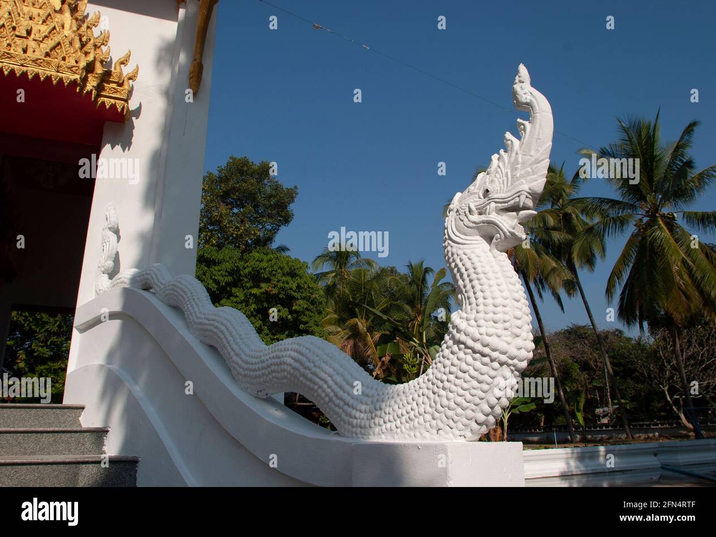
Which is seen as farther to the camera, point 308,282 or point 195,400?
point 308,282

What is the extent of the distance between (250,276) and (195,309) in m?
13.5

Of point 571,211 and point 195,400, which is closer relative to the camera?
point 195,400

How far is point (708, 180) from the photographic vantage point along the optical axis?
1421 cm

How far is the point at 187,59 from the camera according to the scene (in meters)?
6.06

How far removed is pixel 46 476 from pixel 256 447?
4.69 ft

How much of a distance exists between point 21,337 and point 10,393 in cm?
1225

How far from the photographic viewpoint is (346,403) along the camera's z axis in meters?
2.15

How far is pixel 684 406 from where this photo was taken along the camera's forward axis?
1721cm

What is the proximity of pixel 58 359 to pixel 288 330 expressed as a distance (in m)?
7.51

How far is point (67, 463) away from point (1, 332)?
780 centimetres

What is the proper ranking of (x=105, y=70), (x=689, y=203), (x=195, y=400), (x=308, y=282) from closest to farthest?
(x=195, y=400) < (x=105, y=70) < (x=689, y=203) < (x=308, y=282)

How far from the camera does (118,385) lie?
155 inches

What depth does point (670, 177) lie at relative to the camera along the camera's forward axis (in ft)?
47.3

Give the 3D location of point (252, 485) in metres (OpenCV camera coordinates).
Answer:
(-0.46, 0.96, 2.36)

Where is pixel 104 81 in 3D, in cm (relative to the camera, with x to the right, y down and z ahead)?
(-258, -190, 545)

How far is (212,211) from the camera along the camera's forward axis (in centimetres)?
2041

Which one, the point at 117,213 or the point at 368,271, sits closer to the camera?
the point at 117,213

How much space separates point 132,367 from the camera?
393cm

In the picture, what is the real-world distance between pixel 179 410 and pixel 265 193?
19.4 metres

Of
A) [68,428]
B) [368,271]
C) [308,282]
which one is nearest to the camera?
[68,428]

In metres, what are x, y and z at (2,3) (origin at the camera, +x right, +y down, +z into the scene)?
(-3.47, -2.59, 5.23)

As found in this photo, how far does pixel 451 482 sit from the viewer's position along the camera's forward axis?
5.56ft
